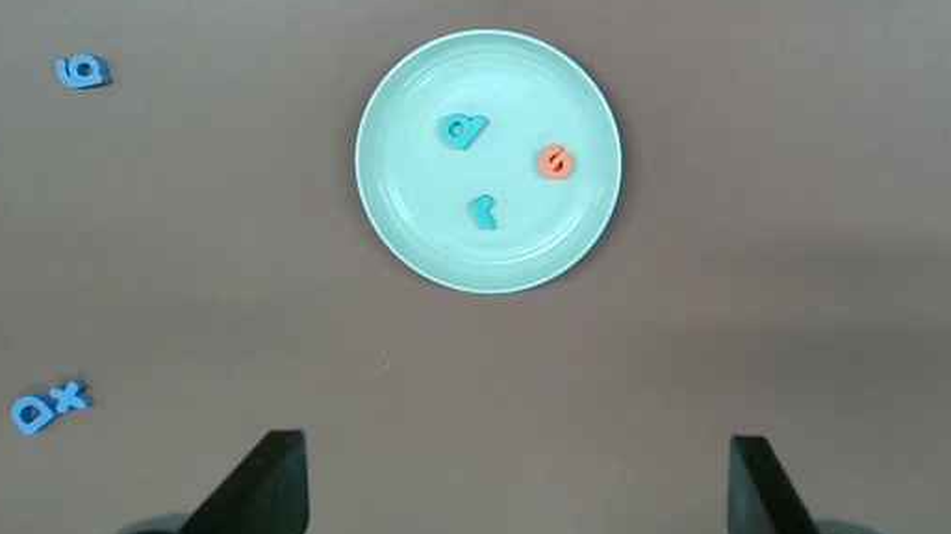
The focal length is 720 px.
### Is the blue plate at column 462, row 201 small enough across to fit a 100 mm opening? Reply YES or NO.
NO.

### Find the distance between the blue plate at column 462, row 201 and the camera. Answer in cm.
55.9

